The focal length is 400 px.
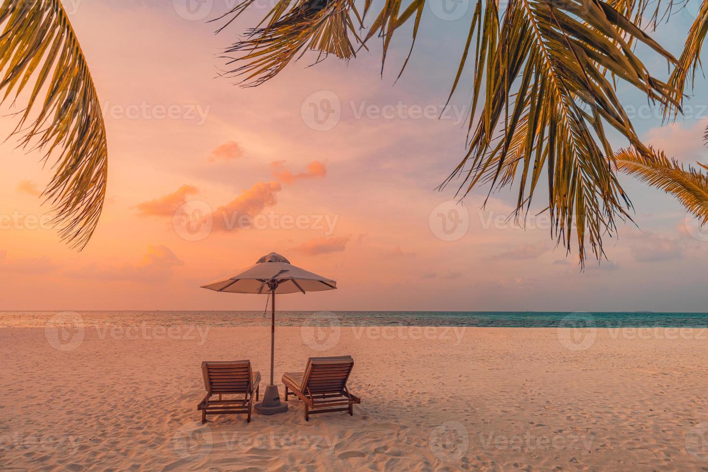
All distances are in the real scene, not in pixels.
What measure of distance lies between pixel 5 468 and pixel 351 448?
353 cm

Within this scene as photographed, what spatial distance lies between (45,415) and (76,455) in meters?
2.11

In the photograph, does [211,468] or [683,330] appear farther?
[683,330]

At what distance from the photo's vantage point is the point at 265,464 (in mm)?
4145

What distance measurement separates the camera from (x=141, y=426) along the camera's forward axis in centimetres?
538

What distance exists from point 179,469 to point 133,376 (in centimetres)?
588

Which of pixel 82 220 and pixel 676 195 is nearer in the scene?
pixel 82 220

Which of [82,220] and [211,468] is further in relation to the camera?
[211,468]

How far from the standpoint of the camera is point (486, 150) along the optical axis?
1607 millimetres

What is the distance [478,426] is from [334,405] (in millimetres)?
2021

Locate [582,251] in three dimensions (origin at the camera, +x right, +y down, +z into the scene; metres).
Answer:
(1.14, 0.08, 2.01)

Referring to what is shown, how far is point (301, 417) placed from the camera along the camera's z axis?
18.8 ft

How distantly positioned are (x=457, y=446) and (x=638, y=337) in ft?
63.8

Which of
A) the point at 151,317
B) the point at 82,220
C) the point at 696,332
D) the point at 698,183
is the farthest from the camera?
the point at 151,317

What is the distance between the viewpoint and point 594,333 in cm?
2223

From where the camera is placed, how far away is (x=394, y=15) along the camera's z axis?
1609 millimetres

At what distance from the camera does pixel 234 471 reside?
3.98m

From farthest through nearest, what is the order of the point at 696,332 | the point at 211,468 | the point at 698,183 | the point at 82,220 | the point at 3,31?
the point at 696,332 > the point at 698,183 > the point at 211,468 > the point at 82,220 > the point at 3,31

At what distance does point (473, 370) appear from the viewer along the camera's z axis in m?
10.1

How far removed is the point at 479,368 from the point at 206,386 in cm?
726

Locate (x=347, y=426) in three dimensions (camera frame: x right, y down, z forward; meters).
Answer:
(-0.09, 2.52, 5.37)

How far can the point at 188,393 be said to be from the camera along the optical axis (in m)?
7.26

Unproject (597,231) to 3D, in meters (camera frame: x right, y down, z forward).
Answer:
(1.25, -0.02, 2.07)
